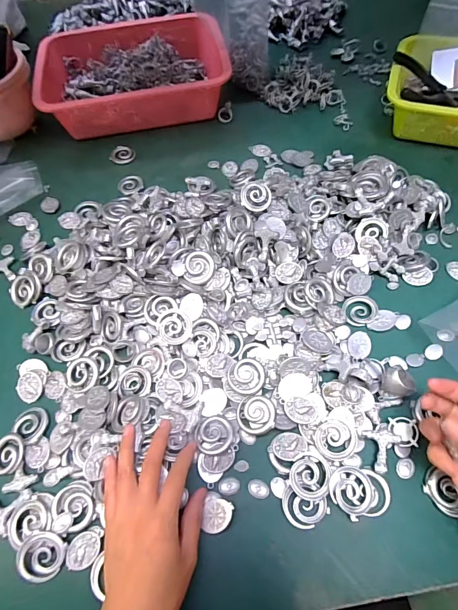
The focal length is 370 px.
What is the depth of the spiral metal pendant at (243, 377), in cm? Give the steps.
Opposite edges: (227, 377), (265, 377)
Physical size: about 4.0 cm
Size in pixels = 265 - 227 = 38 px
Distance = focal length * physical size / size in pixels = 370 * 4.0 / 38 = 38.9 cm
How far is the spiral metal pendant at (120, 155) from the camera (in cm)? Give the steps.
Opposite edges: (109, 155), (135, 155)
Physical size: about 4.2 cm
Size in pixels = 135 - 109 = 26 px
Distance = focal length * physical size / size in pixels = 370 * 4.2 / 26 = 59.8 cm
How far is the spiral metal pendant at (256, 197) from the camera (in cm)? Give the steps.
Opposite edges: (240, 197), (272, 197)
Physical size: about 4.1 cm
Size in pixels = 272 - 240 = 32 px
Distance = focal length * physical size / size in pixels = 370 * 4.1 / 32 = 47.4 cm
